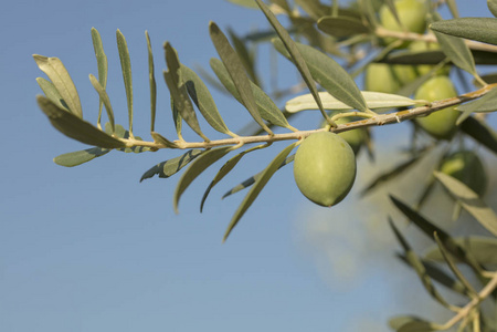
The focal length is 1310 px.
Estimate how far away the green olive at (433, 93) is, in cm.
54.9
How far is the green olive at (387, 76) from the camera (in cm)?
57.5
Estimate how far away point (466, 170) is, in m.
0.579
